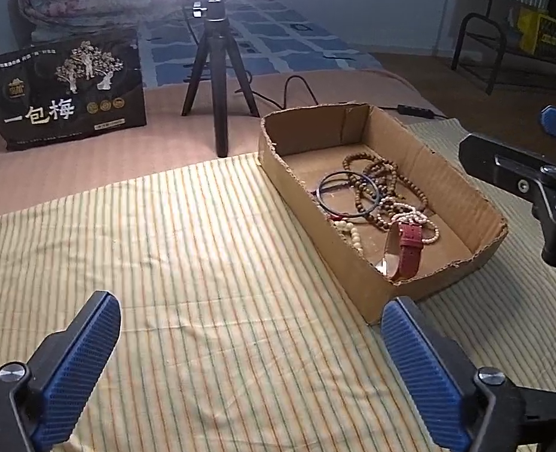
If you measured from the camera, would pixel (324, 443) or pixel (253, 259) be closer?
pixel (324, 443)

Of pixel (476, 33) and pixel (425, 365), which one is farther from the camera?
pixel (476, 33)

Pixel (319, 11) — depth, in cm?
167.2

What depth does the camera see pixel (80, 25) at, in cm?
92.4

